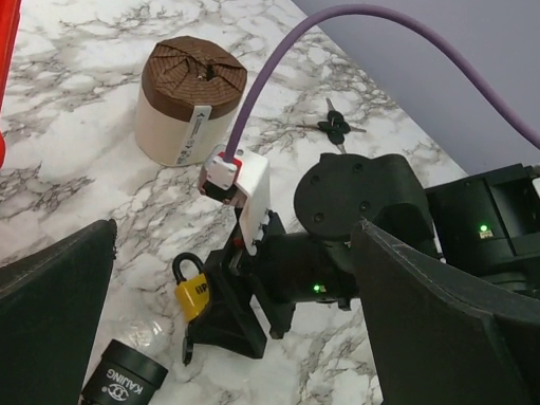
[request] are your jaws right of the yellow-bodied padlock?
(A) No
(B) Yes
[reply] B
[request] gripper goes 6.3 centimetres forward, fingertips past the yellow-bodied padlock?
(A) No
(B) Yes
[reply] A
